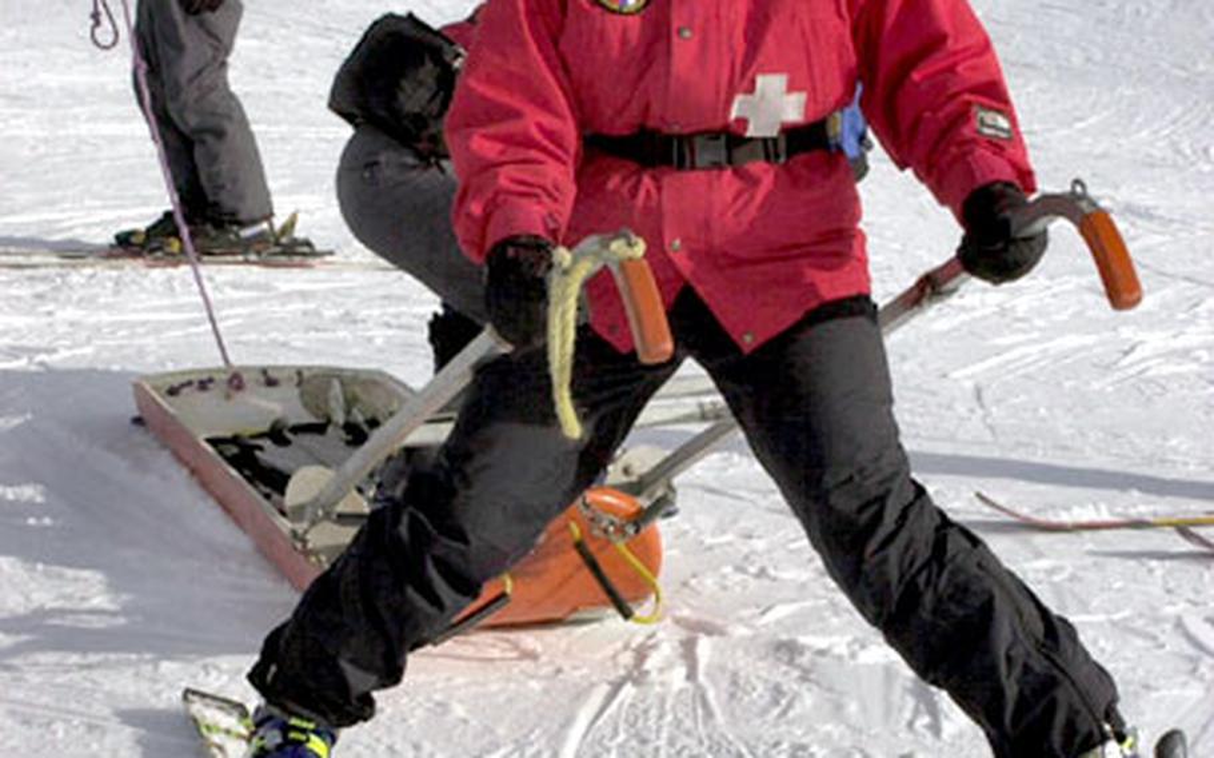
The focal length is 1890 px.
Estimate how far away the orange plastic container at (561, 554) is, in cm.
362.5
